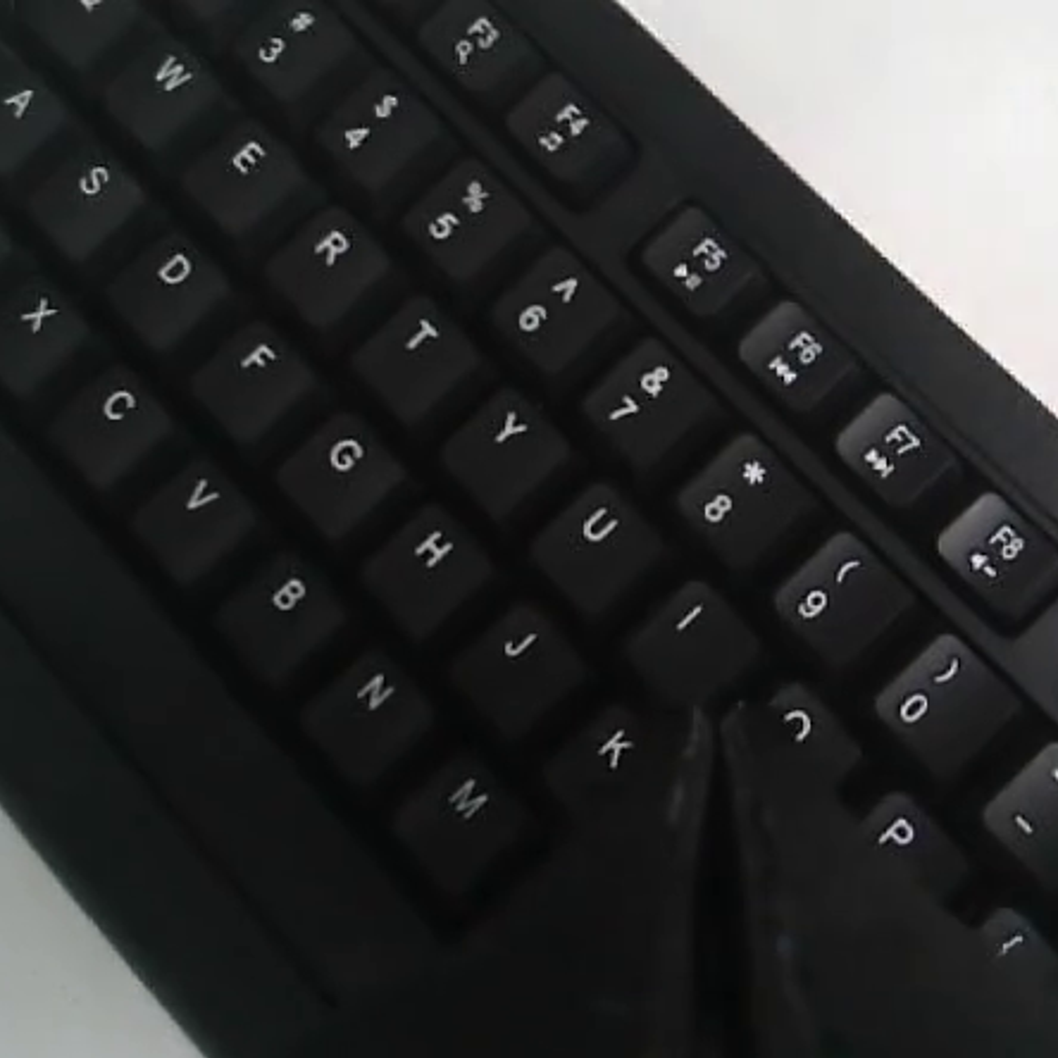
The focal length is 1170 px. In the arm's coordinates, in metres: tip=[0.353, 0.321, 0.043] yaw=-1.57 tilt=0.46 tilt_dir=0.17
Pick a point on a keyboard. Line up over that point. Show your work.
Keyboard: at (427, 411)
Where the gripper would land: (726, 806)
Offset right in the picture ≈ -0.043 m
Offset up in the picture ≈ 0.053 m
Picture right, in the arm's axes = (cos(yaw), sin(yaw)) = (cos(-1.57), sin(-1.57)) = (0.001, -1.000)
Picture up, in the arm's axes = (-sin(yaw), cos(yaw)) = (1.000, 0.001)
Move = offset right × picture right + offset up × picture up = -0.043 × (0.001, -1.000) + 0.053 × (1.000, 0.001) = (0.053, 0.043) m
New position = tip + move = (0.353, 0.321) + (0.053, 0.043) = (0.406, 0.364) m
Length of the move = √(0.053² + 0.043²) = 0.068 m
Lined up before moving (within 0.02 m)? 0.068 ≥ 0.02, so no
